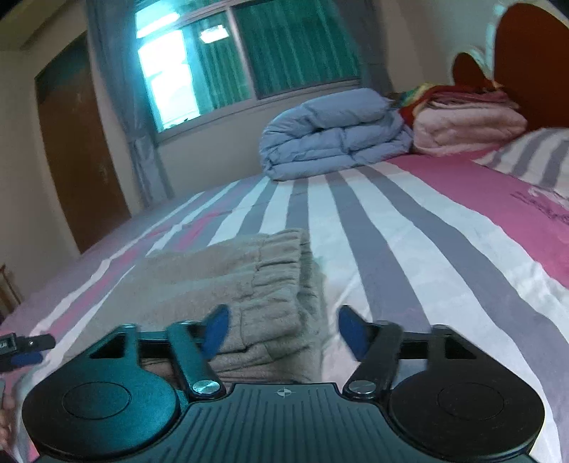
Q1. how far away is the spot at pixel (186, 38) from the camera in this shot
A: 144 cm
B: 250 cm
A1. A

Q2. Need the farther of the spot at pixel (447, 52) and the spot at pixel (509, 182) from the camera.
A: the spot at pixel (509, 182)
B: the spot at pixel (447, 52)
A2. B

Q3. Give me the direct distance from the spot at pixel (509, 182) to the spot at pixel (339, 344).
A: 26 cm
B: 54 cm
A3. B

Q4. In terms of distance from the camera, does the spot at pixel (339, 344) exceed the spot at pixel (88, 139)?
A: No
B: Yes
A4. A

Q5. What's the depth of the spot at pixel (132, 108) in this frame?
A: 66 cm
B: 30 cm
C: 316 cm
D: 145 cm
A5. D

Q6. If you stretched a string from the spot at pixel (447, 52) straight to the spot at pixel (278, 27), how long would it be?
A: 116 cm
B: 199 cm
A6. A

